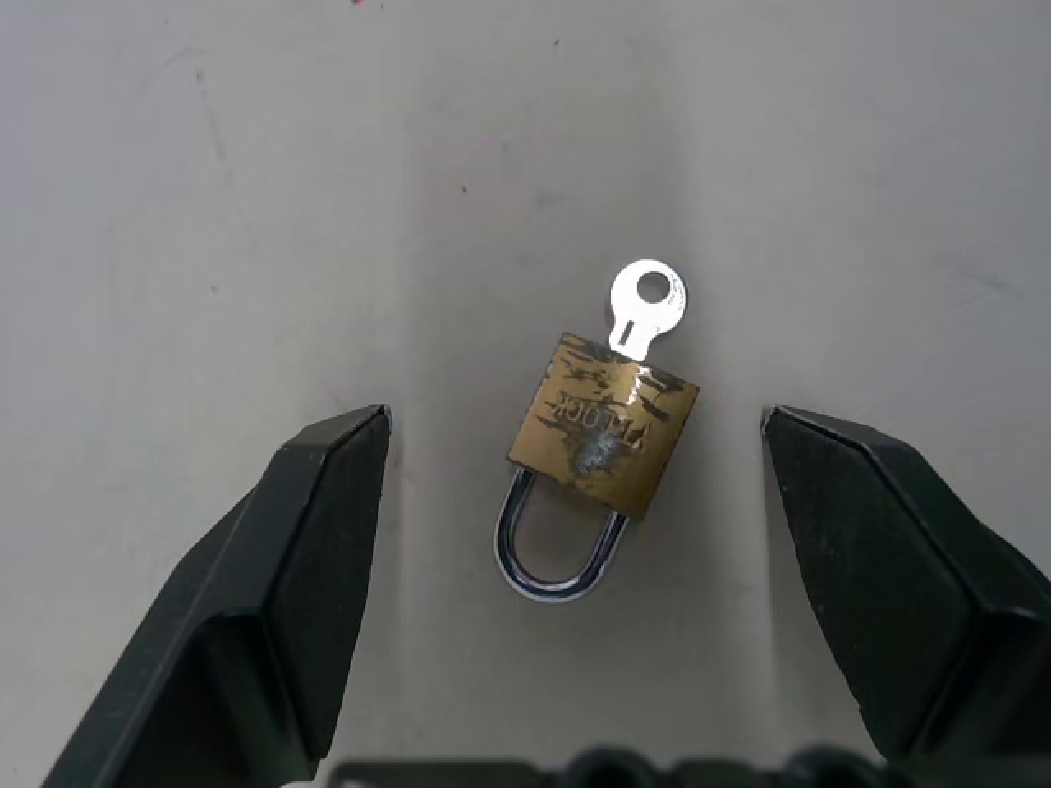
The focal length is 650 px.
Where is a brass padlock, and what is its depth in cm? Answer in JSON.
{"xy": [600, 432], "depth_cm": 9.6}
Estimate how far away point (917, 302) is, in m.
0.098
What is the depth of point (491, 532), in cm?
10.0
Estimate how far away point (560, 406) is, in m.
0.098
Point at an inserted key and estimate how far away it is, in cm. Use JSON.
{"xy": [646, 306], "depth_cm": 10.2}
